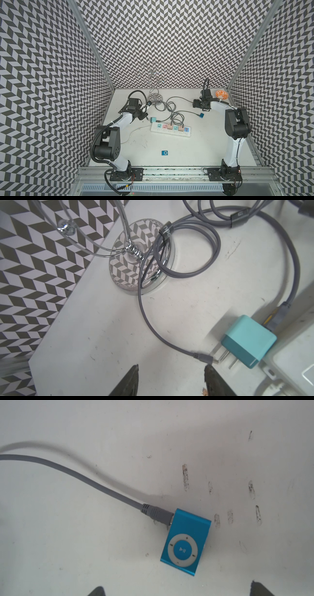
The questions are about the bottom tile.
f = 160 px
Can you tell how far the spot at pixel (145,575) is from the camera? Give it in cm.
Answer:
13.8 centimetres
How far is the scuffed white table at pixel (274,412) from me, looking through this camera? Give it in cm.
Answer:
12.9 centimetres
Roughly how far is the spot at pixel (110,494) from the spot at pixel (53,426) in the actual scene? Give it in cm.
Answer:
10.3 centimetres
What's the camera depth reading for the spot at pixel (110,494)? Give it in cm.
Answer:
15.6 centimetres
